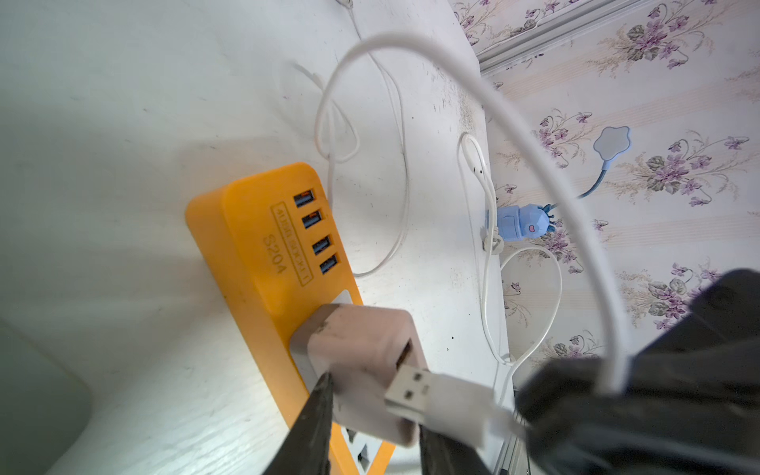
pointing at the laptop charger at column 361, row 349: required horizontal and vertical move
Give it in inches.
left: 0.2, up: 0.7
